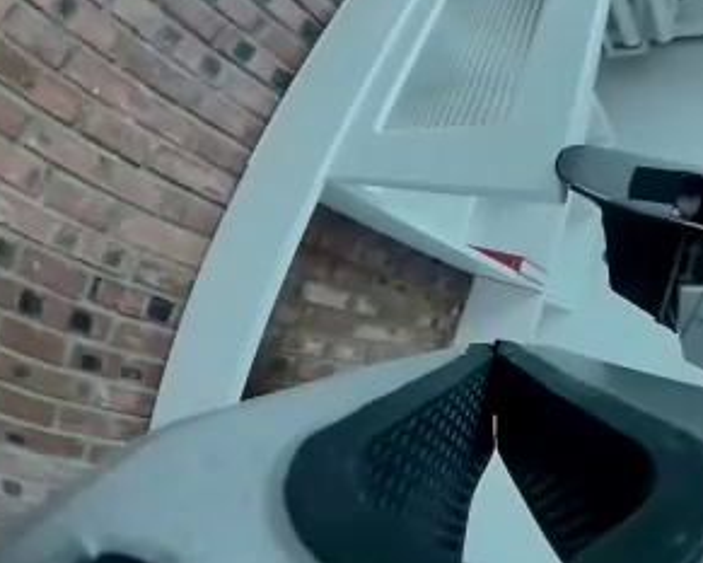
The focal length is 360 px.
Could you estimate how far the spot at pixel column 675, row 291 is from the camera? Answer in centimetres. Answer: 17.4 cm
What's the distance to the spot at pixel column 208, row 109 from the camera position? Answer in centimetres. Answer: 59.8 cm
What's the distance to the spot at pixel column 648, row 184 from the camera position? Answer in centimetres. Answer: 15.0 cm
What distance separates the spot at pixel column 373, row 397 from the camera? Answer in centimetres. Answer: 9.3 cm
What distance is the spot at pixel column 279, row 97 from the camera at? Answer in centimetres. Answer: 65.4 cm
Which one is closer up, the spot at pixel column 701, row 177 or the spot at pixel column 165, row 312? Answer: The spot at pixel column 701, row 177
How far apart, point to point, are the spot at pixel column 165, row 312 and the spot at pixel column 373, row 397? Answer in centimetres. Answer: 66.6 cm
